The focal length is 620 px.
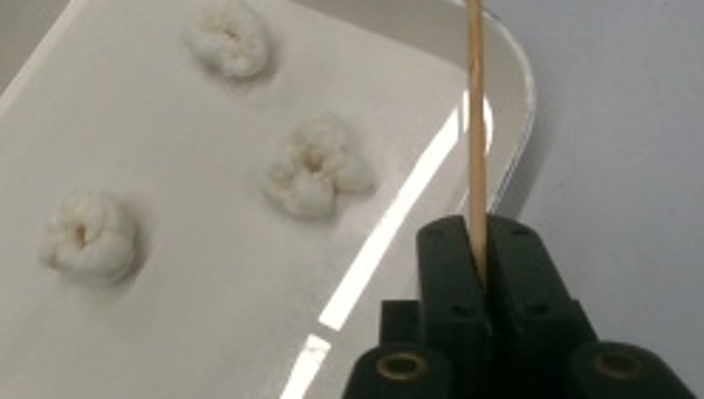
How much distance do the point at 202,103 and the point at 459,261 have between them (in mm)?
108

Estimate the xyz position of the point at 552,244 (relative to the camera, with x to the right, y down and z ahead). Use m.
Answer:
(0.050, 0.011, 0.147)

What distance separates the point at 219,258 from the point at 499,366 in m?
0.095

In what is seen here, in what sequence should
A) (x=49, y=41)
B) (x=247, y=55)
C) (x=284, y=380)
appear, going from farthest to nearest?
(x=49, y=41) → (x=247, y=55) → (x=284, y=380)

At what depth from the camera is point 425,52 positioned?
6.60 inches

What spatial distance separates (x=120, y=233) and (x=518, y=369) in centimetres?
11.2

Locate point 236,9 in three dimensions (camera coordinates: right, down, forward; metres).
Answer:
(-0.031, -0.051, 0.172)

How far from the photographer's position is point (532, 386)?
72mm

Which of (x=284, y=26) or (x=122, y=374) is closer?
(x=122, y=374)

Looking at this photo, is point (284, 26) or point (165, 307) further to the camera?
point (284, 26)

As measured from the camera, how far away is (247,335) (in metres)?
0.150

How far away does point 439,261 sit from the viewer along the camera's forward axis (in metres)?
0.090

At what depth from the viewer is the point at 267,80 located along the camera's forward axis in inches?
6.83

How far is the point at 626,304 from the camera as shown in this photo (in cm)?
13.9

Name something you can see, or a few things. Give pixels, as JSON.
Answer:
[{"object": "thin wooden skewer", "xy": [473, 63]}]

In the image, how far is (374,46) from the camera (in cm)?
17.2

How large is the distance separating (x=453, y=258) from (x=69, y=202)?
0.357 feet

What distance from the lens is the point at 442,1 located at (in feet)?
0.507
